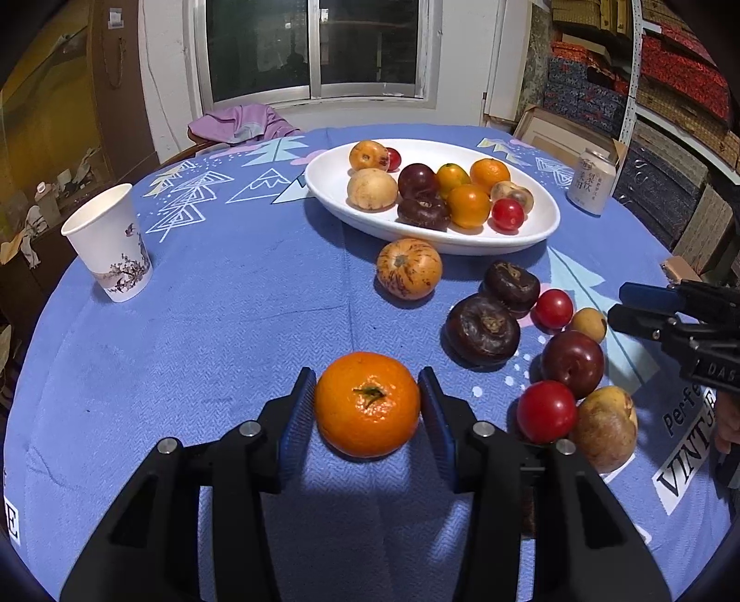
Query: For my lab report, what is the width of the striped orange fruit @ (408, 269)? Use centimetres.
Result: 4.0 centimetres.
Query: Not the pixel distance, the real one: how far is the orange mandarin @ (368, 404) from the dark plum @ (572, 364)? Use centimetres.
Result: 10.8 centimetres.
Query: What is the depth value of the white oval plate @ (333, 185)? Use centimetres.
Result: 27.1 centimetres.
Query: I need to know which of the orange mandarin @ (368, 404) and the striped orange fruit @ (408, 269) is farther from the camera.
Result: The striped orange fruit.
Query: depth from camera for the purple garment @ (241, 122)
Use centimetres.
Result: 79.8 centimetres.
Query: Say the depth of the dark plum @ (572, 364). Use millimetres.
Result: 116 millimetres.
